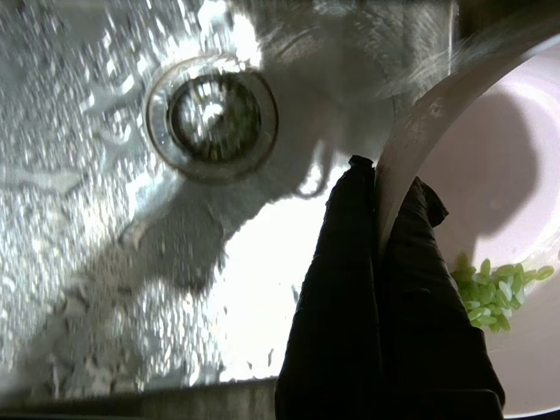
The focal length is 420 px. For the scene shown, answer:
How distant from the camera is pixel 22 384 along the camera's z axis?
1.438ft

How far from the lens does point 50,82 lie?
0.38 m

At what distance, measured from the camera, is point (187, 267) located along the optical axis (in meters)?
0.42

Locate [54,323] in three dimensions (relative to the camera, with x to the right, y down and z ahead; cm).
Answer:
(-21.5, 10.9, 42.8)

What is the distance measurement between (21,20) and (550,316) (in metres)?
0.43

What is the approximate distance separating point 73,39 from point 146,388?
33.6 centimetres

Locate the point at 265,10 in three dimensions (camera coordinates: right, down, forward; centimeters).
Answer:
(-1.1, -17.6, 37.3)

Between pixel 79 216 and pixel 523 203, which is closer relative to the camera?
pixel 523 203

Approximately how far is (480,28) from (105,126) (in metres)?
0.34

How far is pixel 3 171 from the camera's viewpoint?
1.294 feet

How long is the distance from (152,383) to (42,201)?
207 millimetres

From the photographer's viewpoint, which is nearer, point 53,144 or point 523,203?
point 523,203

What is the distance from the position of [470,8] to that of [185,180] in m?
0.30

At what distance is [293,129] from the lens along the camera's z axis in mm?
398

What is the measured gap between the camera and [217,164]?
40.3cm

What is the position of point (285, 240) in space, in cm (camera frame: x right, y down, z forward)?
(0.7, 3.0, 42.0)

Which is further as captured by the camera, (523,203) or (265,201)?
(265,201)

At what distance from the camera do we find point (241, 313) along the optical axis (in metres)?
0.43

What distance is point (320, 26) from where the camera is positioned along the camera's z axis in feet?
1.24

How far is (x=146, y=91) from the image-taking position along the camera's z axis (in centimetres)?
38.6

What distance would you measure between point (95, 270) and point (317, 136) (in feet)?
0.81
